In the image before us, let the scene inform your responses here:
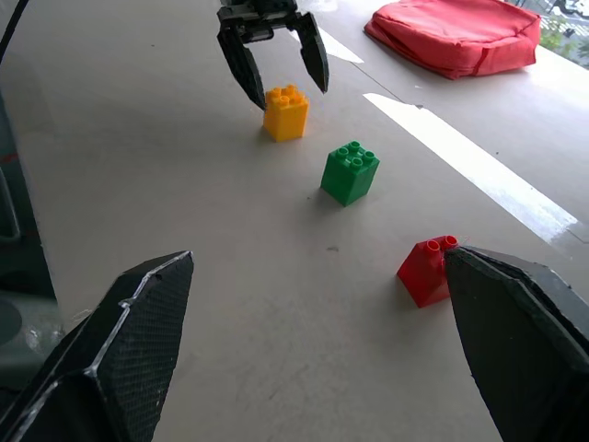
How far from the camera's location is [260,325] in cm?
22.2

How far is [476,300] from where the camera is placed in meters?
0.08

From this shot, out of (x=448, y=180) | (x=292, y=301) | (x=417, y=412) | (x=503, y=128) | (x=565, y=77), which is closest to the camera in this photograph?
(x=417, y=412)

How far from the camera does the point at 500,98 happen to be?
0.47m

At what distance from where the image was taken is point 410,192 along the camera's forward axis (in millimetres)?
322

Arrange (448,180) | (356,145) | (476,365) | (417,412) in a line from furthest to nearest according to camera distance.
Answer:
(448,180) > (356,145) > (417,412) > (476,365)

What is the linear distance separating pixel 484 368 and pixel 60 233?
0.27 metres

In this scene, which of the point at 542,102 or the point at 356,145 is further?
the point at 542,102

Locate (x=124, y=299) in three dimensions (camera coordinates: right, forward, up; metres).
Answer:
(-0.031, 0.068, -0.015)

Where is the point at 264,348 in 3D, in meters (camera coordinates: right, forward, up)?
(-0.014, 0.213, -0.075)

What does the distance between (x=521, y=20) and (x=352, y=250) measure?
0.52m

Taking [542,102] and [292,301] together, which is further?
[542,102]

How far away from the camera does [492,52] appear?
48.2 cm

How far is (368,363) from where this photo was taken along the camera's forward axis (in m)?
0.21

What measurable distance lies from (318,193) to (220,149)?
0.10 metres

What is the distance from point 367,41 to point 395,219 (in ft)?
1.18

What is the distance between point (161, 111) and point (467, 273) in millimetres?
339

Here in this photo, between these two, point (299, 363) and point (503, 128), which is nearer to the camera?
point (299, 363)

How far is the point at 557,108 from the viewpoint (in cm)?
46.6

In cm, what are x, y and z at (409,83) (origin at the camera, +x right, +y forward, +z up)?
(15.6, 46.5, 17.7)

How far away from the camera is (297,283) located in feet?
0.81

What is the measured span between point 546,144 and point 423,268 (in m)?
0.29

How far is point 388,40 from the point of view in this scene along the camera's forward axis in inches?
20.69
